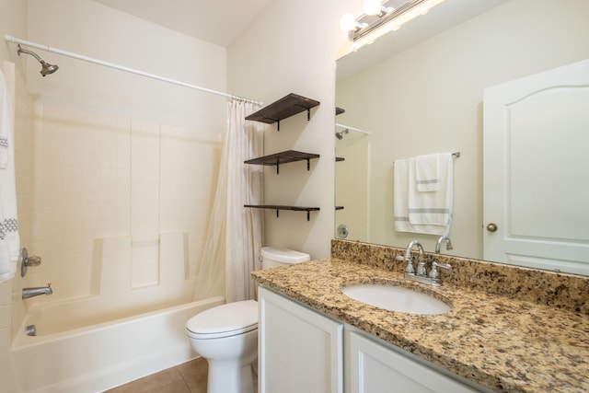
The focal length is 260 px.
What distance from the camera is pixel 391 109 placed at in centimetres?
126

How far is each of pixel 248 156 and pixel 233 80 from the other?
41.6 inches

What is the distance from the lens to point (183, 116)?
2477 millimetres

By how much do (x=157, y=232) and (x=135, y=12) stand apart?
1868 mm

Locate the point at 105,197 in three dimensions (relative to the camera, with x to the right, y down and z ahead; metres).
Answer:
(-1.54, 0.01, 2.11)

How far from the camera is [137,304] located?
218cm

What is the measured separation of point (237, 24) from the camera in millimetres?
2320

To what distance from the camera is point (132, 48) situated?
7.31ft

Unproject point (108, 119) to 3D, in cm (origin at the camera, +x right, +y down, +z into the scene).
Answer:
(-153, -64, 213)

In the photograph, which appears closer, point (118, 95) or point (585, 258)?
point (585, 258)

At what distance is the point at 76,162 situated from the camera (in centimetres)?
202

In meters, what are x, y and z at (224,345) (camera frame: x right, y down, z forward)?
(-0.37, 0.78, 1.35)

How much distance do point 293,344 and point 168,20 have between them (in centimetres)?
269

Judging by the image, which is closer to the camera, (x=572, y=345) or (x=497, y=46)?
(x=572, y=345)

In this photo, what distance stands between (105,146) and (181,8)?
1285mm

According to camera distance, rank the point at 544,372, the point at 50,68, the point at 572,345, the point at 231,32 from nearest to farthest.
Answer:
1. the point at 544,372
2. the point at 572,345
3. the point at 50,68
4. the point at 231,32

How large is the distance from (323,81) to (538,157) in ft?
3.70

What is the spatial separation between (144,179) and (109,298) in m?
1.00

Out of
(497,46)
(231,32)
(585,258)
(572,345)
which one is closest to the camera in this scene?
(572,345)

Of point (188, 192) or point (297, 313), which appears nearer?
point (297, 313)

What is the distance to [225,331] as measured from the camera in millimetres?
1351

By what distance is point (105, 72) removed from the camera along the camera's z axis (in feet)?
6.94

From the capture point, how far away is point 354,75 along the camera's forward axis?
1.40m
